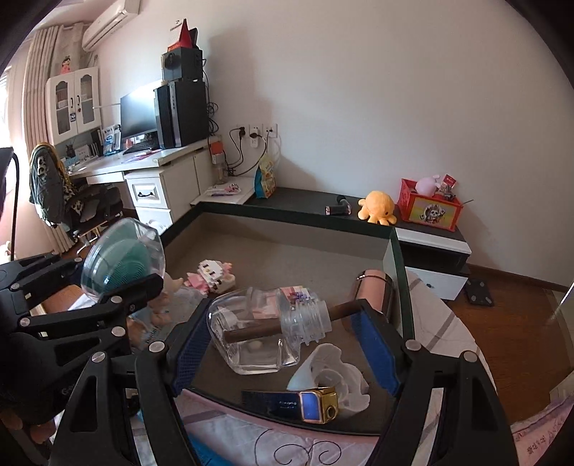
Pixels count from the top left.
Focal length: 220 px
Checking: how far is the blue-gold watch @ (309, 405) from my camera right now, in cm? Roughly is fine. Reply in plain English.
The range from the camera to the blue-gold watch @ (309, 405) is 10 cm.
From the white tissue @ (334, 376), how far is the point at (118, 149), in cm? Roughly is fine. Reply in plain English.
The white tissue @ (334, 376) and the point at (118, 149) sit about 219 cm from each other.
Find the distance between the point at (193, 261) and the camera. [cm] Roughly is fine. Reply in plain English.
The point at (193, 261) sits 28 cm from the camera.
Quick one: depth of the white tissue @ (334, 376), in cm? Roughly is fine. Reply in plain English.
The white tissue @ (334, 376) appears at a camera distance of 11 cm.
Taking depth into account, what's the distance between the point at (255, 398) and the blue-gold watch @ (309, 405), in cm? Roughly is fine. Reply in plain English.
The blue-gold watch @ (309, 405) lies at a distance from the point at (255, 398) of about 5 cm.
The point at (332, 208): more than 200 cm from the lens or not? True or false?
False.
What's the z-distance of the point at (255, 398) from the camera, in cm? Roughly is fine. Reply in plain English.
From the viewpoint of this photo, the point at (255, 398) is 13 cm away.
